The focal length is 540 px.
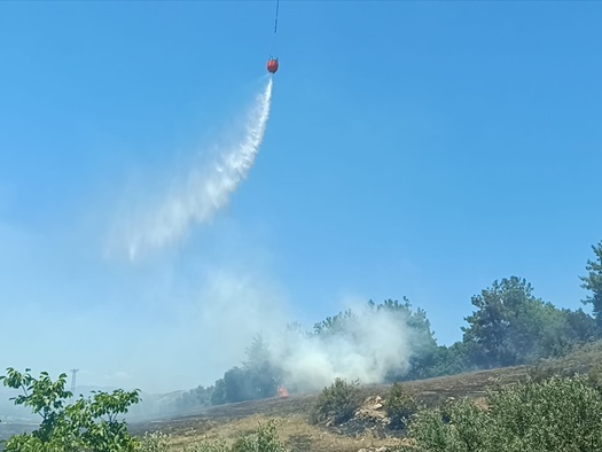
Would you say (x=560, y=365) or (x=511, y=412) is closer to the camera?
(x=511, y=412)

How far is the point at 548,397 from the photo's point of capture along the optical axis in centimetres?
2598

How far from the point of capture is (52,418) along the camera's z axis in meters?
25.9

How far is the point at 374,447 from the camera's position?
48.6 metres

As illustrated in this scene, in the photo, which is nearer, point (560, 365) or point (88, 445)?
point (88, 445)

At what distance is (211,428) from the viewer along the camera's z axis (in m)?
72.8

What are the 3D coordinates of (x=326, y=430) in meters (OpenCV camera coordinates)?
(2.90, 22.94, 61.01)

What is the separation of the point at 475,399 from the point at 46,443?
150 feet

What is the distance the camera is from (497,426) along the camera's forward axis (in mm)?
26145

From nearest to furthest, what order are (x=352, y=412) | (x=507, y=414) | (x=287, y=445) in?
(x=507, y=414), (x=287, y=445), (x=352, y=412)

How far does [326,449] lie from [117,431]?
2924cm

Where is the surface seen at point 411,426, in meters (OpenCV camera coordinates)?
(6.57, 11.88, 32.05)

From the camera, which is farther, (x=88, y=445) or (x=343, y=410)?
(x=343, y=410)

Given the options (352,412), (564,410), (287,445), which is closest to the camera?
(564,410)

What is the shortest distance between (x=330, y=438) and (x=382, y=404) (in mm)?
11434

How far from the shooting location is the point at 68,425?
83.4ft

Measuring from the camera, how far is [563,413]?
23777 millimetres

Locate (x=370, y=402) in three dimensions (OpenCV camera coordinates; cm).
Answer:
(886, 2210, 6808)

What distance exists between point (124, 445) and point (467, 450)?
16168 millimetres

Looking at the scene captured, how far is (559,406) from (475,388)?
158 ft

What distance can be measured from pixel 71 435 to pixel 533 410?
71.8ft

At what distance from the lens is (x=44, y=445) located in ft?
77.7

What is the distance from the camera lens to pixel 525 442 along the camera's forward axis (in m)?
22.8
